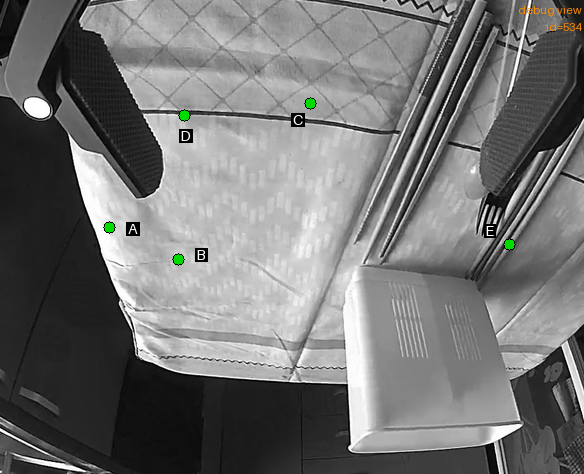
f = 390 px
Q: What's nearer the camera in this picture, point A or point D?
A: point D
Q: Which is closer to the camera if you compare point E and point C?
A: point C
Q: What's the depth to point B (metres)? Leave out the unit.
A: 0.35
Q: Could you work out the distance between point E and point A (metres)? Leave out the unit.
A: 0.36
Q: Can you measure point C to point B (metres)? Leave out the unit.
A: 0.19
